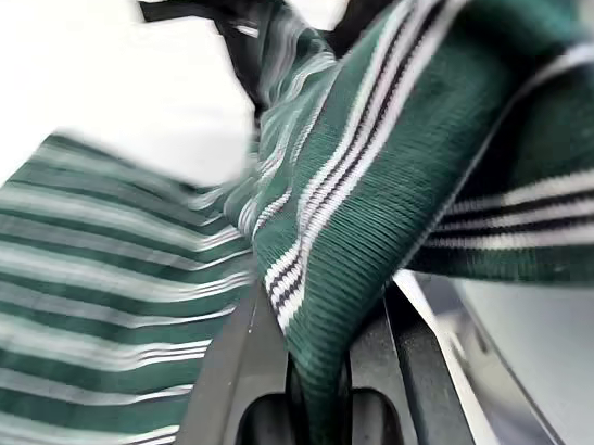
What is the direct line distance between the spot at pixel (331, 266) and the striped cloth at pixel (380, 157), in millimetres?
approximately 22 millimetres
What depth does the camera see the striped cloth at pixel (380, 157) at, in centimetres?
approximately 6.0 centimetres
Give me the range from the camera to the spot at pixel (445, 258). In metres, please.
approximately 0.070 metres
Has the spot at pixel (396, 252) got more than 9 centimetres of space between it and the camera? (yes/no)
no
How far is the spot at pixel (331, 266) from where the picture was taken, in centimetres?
approximately 6.0 centimetres
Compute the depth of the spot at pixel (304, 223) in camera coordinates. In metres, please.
approximately 0.067 metres
